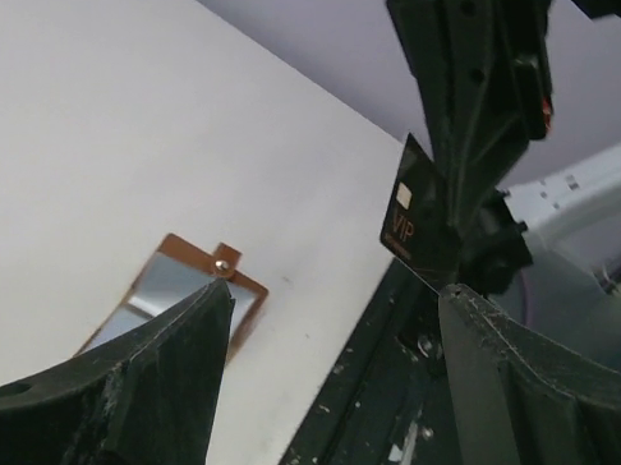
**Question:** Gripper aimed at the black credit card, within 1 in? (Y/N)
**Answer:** N

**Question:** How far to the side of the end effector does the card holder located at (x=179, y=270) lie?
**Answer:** My estimate is 5.7 in left.

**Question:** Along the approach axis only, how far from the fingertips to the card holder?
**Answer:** Something like 6.3 in.

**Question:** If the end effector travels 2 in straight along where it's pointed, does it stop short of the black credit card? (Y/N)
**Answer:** Y

